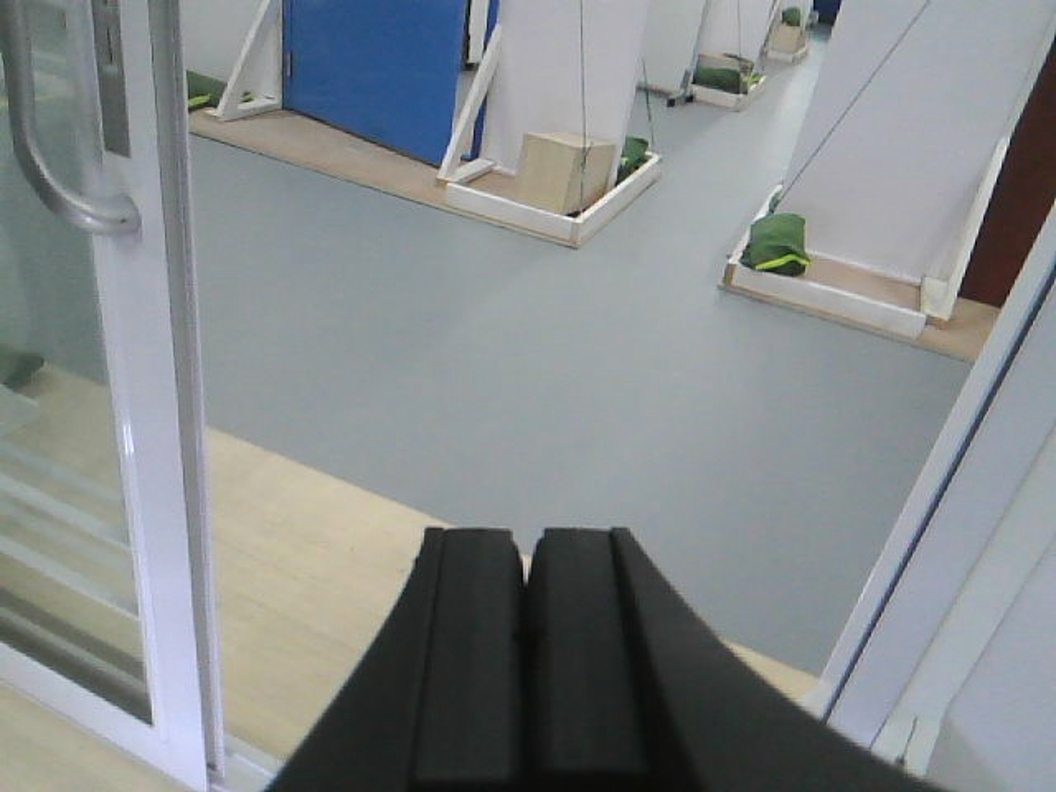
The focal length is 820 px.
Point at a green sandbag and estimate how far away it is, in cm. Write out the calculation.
Location: (776, 248)
Edges: (748, 244), (804, 244)
Apparent size = 804 - 748 = 56 px
Physical size ~ 18.4 cm
Depth = focal length * physical size / apparent size = 820 * 18.4 / 56 = 269.4 cm
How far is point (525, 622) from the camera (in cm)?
9.3
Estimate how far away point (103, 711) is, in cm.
100.7
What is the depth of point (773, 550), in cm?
160.1
